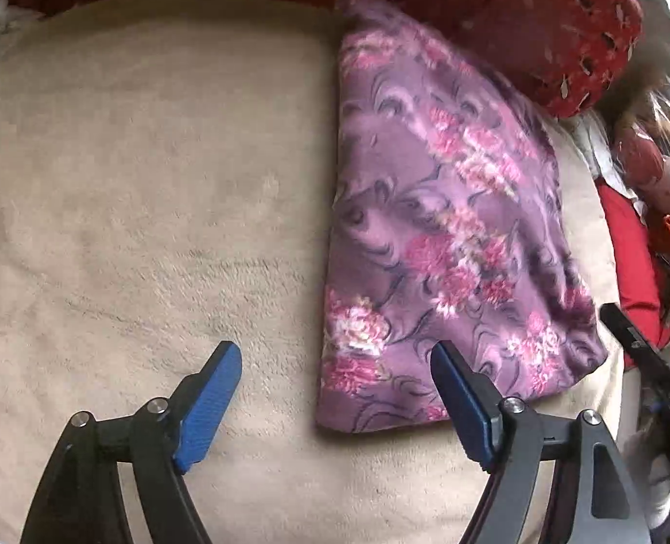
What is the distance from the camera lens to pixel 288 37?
0.195 meters

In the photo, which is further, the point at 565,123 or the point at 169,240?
the point at 565,123

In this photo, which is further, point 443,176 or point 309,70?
point 309,70

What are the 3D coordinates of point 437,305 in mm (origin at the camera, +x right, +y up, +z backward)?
(50, -16, -138)

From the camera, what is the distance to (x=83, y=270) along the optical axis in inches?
4.10

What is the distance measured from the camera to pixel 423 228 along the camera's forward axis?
14.1cm

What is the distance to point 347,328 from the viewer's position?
0.421 ft

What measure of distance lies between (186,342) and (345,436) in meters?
0.086

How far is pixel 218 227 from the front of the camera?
0.131m

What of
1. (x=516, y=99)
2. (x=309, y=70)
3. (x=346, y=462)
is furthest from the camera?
(x=516, y=99)

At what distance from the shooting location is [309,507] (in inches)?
4.42

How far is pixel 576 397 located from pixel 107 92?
46.4 cm

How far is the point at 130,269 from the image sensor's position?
0.113m

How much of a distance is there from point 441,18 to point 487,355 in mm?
401

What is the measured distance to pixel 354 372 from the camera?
0.123 metres

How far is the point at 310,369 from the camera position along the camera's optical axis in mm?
134

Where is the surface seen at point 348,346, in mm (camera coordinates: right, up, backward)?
(6, -32, -126)

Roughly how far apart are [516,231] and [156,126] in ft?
0.758

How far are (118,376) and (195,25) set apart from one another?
0.270 meters

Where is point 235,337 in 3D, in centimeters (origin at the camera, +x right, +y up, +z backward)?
(-4.4, -2.9, -12.5)

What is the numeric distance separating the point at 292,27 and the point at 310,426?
0.304m

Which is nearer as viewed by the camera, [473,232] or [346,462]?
[346,462]

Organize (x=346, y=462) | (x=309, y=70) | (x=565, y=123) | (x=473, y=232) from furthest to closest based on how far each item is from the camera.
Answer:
(x=565, y=123) > (x=309, y=70) > (x=473, y=232) > (x=346, y=462)
